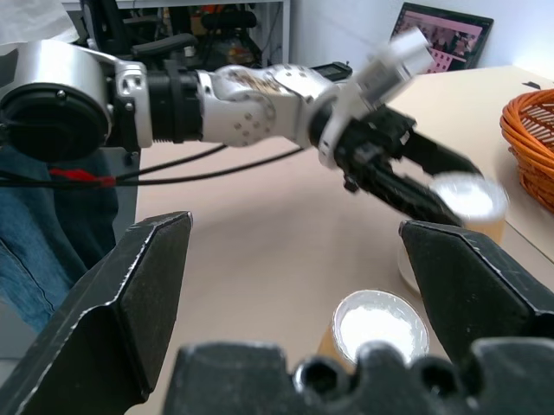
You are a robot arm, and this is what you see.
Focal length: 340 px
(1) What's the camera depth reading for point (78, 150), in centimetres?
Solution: 23.5
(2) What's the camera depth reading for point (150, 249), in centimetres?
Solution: 7.0
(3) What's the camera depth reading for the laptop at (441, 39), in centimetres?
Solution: 88.0
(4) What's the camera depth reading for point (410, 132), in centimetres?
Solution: 28.1
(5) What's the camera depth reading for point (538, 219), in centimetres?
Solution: 36.1
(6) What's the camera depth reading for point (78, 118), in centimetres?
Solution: 21.7
